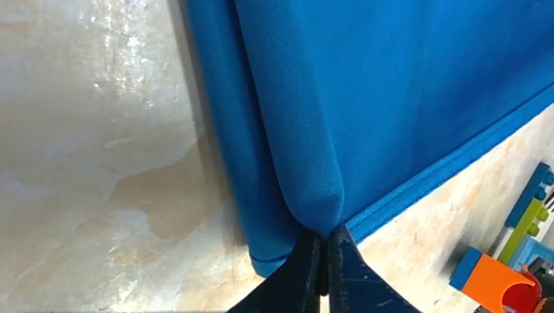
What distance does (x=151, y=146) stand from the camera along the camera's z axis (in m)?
0.119

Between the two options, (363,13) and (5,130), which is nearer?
(5,130)

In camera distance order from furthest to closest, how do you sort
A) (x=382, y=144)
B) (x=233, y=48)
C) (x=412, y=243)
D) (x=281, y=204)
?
(x=412, y=243), (x=382, y=144), (x=281, y=204), (x=233, y=48)

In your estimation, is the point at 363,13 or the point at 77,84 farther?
the point at 363,13

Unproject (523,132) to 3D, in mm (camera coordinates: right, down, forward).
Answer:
(180, -18, 322)

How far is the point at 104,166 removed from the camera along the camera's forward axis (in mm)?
113

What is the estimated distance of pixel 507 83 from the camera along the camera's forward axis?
19.9cm

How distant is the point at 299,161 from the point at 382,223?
0.055m

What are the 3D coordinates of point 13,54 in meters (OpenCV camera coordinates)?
(-0.048, -0.019, 0.091)

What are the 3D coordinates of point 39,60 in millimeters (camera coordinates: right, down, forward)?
(-45, -18, 94)

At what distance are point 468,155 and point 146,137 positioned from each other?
5.25 inches

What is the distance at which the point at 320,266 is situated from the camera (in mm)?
112

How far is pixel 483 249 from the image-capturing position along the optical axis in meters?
0.383

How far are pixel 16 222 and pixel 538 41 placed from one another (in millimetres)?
218

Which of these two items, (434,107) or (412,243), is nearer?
(434,107)

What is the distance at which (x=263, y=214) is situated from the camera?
140 mm

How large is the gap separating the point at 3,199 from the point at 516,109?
0.191 m

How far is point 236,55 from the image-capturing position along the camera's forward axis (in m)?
0.121

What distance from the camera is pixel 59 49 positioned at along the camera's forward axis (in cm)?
9.6

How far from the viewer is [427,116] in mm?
180

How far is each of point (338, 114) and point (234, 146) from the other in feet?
0.141

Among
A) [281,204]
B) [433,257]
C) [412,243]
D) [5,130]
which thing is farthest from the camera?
[433,257]
